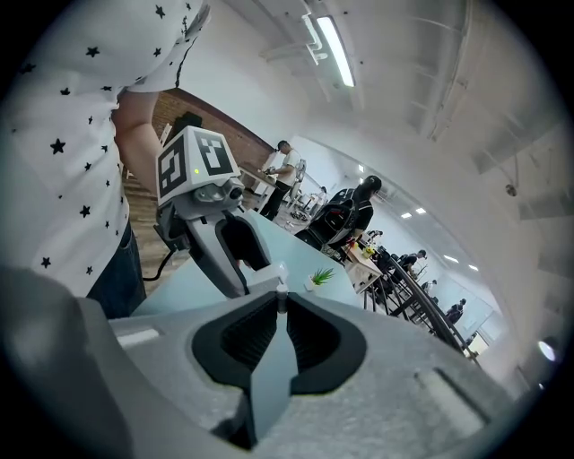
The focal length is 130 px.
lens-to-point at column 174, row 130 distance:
153.8 centimeters
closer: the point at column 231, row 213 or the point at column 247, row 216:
The point at column 231, row 213
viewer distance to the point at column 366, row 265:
156.3 centimeters
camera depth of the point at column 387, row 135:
200.5 centimeters
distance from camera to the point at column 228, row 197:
16.0 centimeters
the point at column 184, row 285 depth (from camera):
25.9 centimeters
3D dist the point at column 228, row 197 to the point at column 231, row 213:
2.3 centimeters
